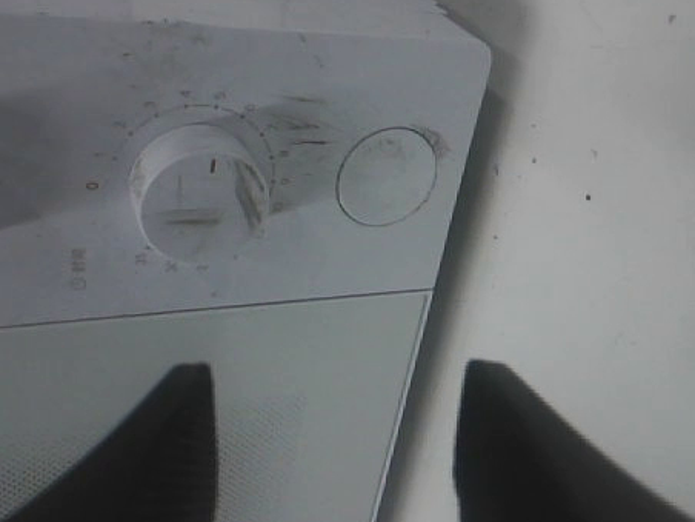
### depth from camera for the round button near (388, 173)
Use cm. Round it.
25 centimetres or so.

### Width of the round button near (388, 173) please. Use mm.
Somewhere near 35 millimetres.

